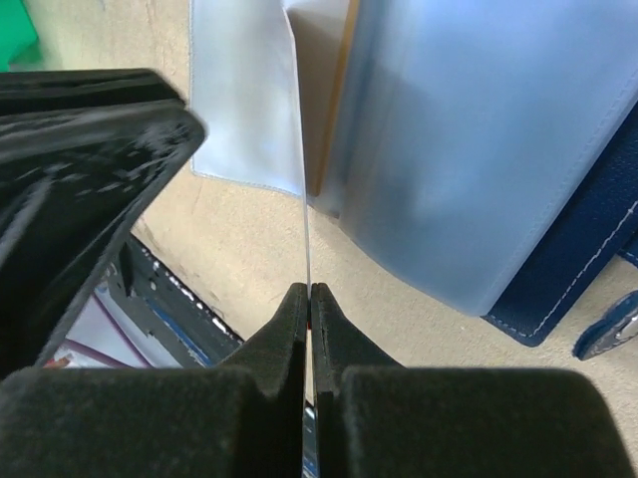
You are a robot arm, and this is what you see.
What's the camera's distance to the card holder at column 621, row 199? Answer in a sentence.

The card holder at column 621, row 199 lies at roughly 0.100 meters from the camera.

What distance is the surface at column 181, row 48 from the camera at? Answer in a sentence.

The surface at column 181, row 48 has a depth from the camera of 0.193 meters.

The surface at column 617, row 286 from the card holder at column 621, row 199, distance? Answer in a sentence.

A straight line from the surface at column 617, row 286 to the card holder at column 621, row 199 would be 0.028 meters long.

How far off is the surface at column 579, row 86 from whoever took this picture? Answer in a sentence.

From the viewpoint of this photo, the surface at column 579, row 86 is 0.093 meters away.

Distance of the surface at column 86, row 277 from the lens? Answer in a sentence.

As far as I can tell, the surface at column 86, row 277 is 0.106 meters from the camera.

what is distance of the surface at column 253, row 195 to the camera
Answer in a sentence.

Seen from the camera, the surface at column 253, row 195 lies at a depth of 0.208 meters.

